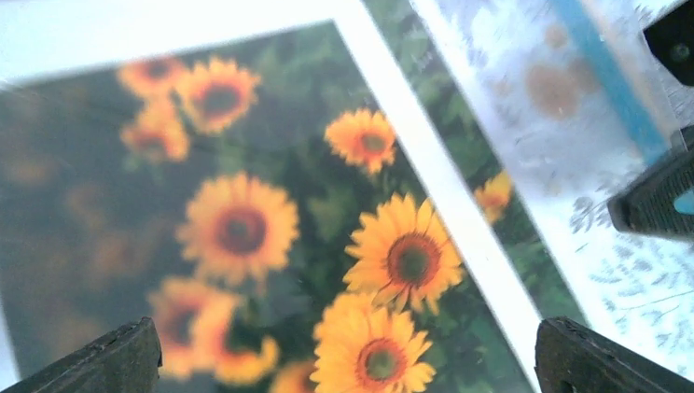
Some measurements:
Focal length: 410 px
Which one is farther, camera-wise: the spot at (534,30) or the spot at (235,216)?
The spot at (534,30).
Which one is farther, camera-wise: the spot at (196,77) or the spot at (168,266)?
The spot at (196,77).
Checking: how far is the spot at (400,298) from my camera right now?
21.3 centimeters.
